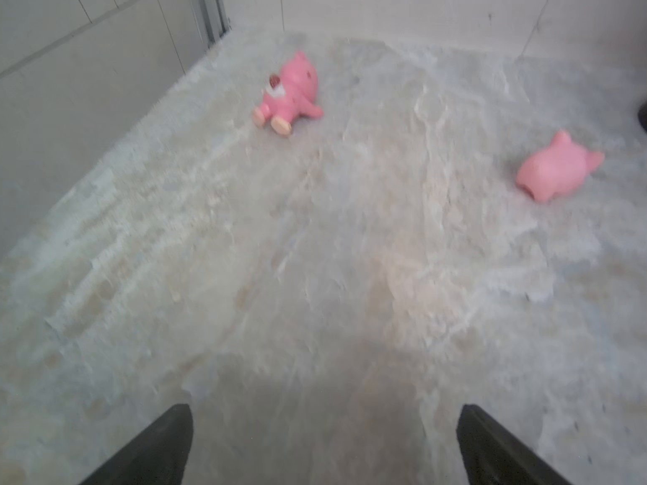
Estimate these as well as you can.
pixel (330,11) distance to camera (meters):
0.36
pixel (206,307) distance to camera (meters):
0.15
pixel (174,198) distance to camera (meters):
0.20
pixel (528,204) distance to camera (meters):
0.19
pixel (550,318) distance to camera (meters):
0.15
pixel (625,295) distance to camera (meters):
0.15
